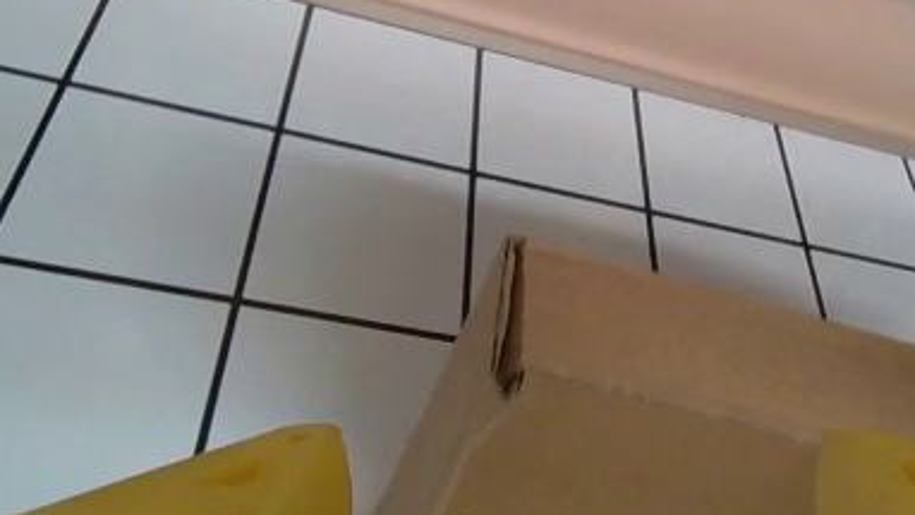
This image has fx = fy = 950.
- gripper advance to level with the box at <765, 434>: 4.8 inches
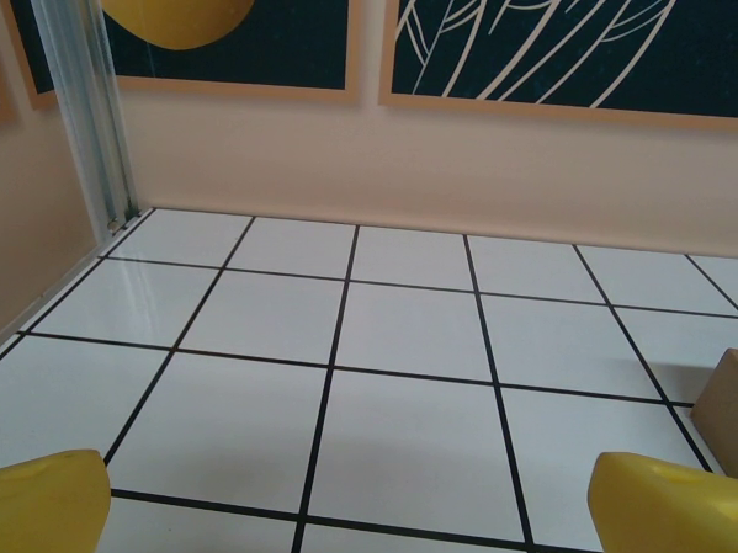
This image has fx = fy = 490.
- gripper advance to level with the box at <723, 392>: 5.4 inches
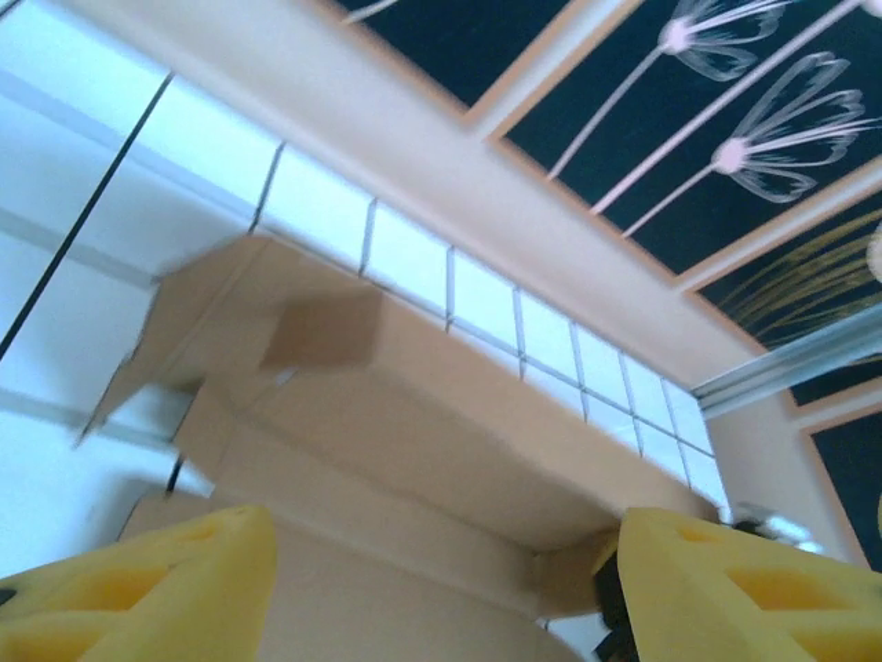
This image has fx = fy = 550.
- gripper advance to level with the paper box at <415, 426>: 6.9 inches
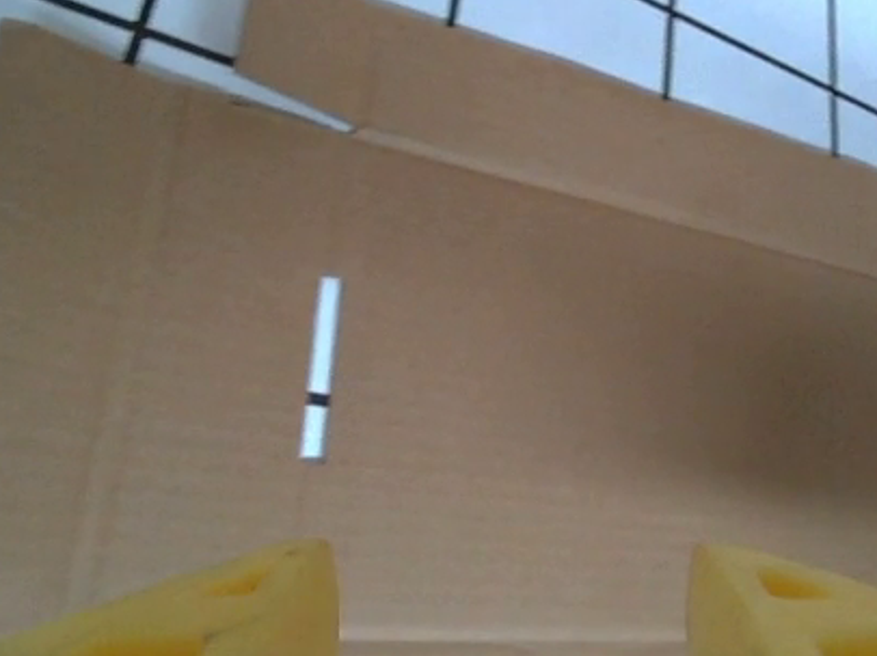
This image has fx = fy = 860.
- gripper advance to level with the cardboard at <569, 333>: 7.8 inches
